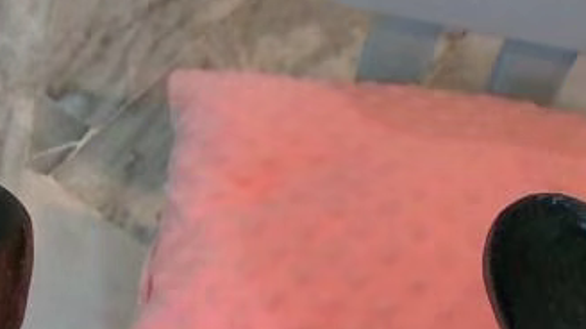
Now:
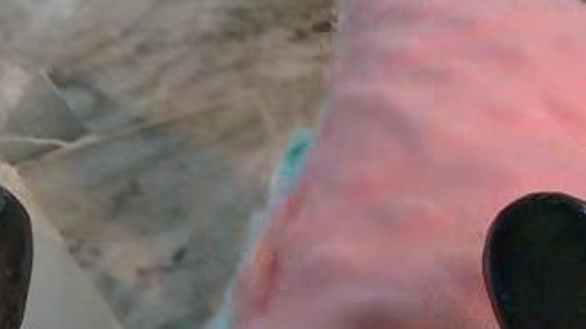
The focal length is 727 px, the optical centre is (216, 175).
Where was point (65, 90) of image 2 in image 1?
[61, 101]
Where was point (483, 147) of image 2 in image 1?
[213, 221]
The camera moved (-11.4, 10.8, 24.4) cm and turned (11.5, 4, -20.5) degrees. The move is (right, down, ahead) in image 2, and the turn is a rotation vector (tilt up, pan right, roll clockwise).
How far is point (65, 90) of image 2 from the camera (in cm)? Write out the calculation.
In image 1: (61, 101)
Lens distortion: small
Corrected for the turn = (61, 101) rotated by (-11.5, -4, 20.5) degrees = (20, 185)
Parallax in y = 185 - 90 = 95 px
Pixels from centre = 185 - 175 = 10 px
Depth = (focal length · move down - pixels from centre · move ahead) / parallax = (727 · 10.8 - 10 · 24.4) / 95 = (7851.6 - 244) / 95 = 7607.6 / 95 = 80.1 cm
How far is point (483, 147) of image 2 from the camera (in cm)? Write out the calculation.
In image 1: (213, 221)
Lens distortion: small
Corrected for the turn = (213, 221) rotated by (-11.5, -4, 20.5) degrees = (119, 355)
Parallax in x = 119 - 483 = -364 px
Pixels from centre = 119 - 216 = -97 px
Depth = (focal length · move right - pixels from centre · move ahead) / parallax = (727 · (-11.4) - (-97) · 24.4) / (-364) = (-8287.8 - (-2366.8)) / (-364) = -5921 / (-364) = 16.3 cm
